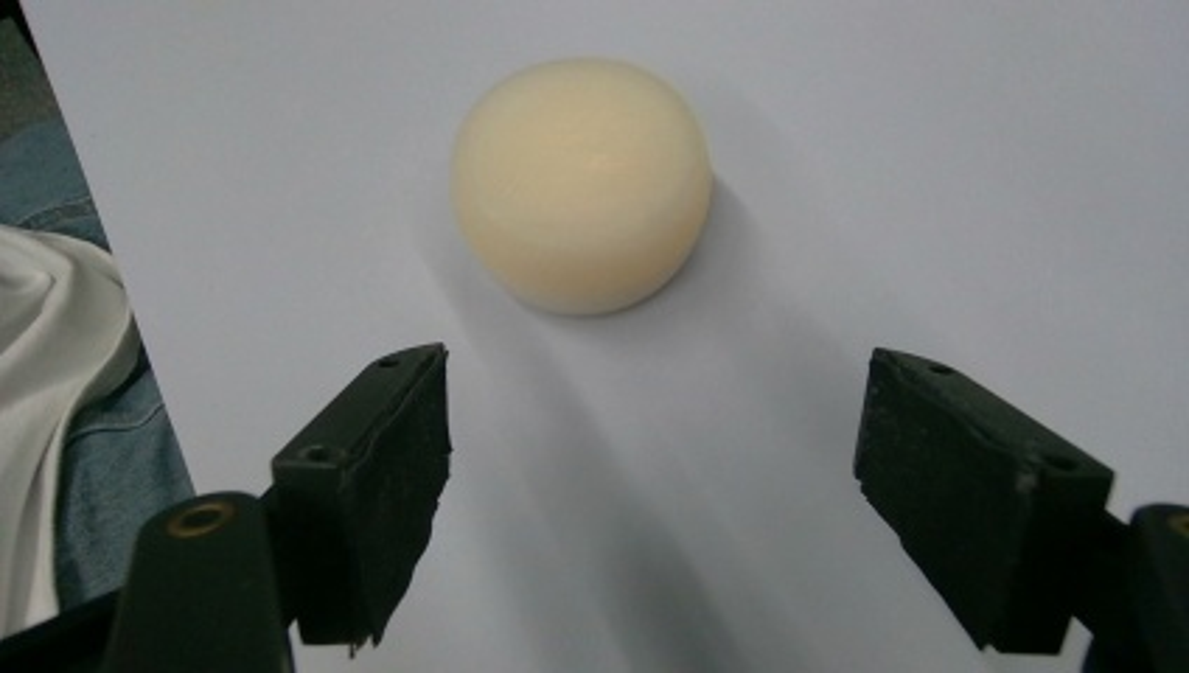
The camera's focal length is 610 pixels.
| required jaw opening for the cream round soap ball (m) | 0.064 |
